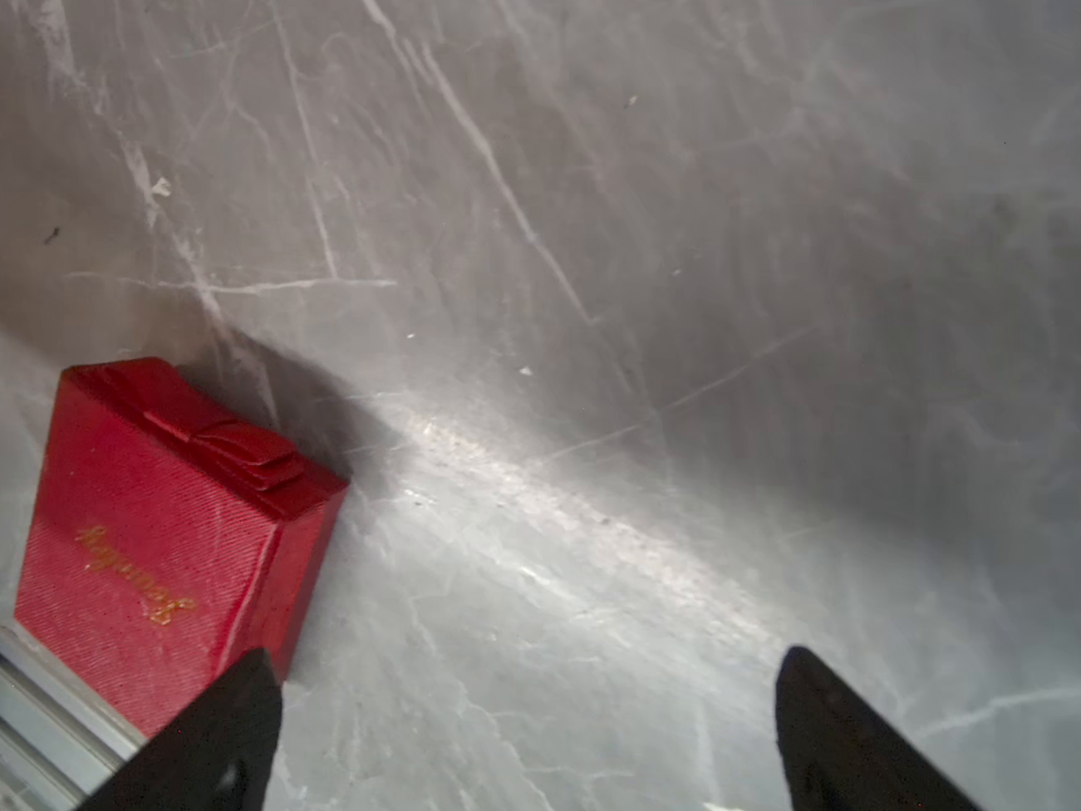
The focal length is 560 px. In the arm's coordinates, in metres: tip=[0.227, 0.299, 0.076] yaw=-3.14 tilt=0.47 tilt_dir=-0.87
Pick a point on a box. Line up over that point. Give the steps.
Box: at (159, 531)
Going straight down, the gripper lands at: (598, 531)
Gap right in the picture ~ -0.116 m
Gap up in the picture ~ -0.002 m
Picture right, in the arm's axes = (cos(yaw), sin(yaw)) = (cos(-3.14), sin(-3.14)) = (-1.000, -0.002)
Picture up, in the arm's axes = (-sin(yaw), cos(yaw)) = (0.002, -1.000)
Move = gap right * picture right + gap up * picture up = -0.116 * (-1.000, -0.002) + (-0.002) * (0.002, -1.000) = (0.116, 0.002) m
Target = tip + move = (0.227, 0.299) + (0.116, 0.002) = (0.343, 0.301) m
Distance to move = sqrt(0.116**2 + 0.002**2) = 0.116 m
Lined up before moving (within 0.02 m)? 0.116 >= 0.02, so no
